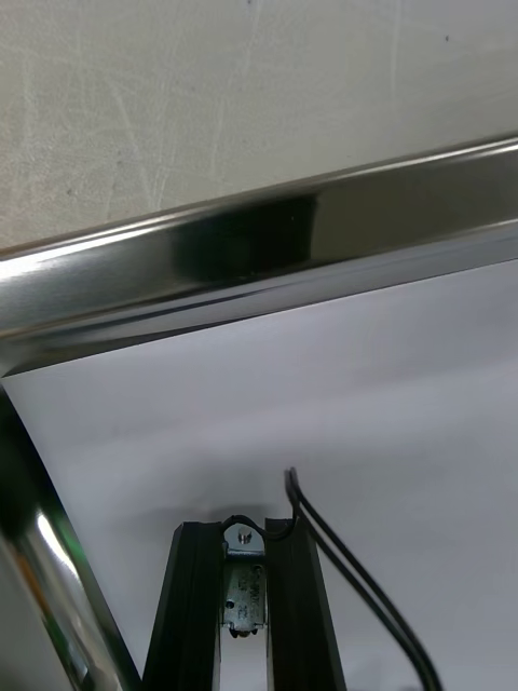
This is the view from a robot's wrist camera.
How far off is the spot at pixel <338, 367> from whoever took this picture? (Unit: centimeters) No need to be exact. About 10cm.
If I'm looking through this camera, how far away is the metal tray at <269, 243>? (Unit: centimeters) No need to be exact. About 6cm.
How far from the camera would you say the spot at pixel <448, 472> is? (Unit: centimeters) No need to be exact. About 10cm.
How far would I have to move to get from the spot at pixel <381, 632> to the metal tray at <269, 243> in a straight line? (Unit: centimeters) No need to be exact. About 12cm.
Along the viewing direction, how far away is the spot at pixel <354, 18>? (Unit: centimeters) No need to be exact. About 8cm.
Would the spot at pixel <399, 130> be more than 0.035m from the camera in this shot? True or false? True.
